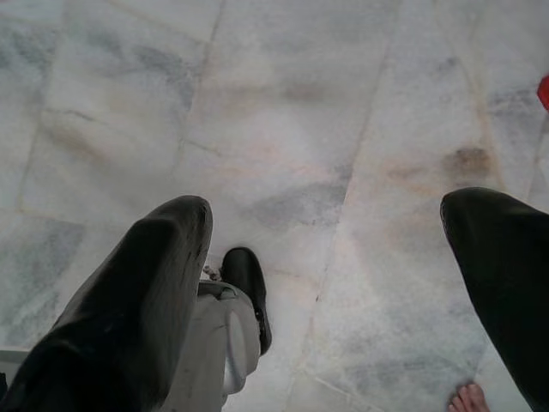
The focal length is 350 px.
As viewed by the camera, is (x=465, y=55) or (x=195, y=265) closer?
(x=195, y=265)

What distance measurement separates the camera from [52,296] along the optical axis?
650 millimetres

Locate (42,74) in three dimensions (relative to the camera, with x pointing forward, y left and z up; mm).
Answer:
(658, 442, 240)

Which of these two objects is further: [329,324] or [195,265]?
[329,324]

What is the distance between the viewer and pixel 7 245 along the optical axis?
2.145 feet

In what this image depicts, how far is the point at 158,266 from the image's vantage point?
0.207ft

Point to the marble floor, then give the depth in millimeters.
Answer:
(283, 112), 645 millimeters

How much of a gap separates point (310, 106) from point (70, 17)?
19.07 inches

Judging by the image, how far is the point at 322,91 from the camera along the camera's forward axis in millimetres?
647

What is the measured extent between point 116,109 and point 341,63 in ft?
1.416

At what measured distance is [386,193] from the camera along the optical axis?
0.642 m

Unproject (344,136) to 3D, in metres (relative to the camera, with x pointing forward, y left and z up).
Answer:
(0.645, -0.128, 0.120)

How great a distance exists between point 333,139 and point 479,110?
11.13 inches

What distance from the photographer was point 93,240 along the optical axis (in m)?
0.649

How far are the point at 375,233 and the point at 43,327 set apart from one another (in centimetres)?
64.5

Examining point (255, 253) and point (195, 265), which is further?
point (255, 253)

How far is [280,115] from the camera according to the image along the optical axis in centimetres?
64.5

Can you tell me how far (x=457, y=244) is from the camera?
3.67 inches
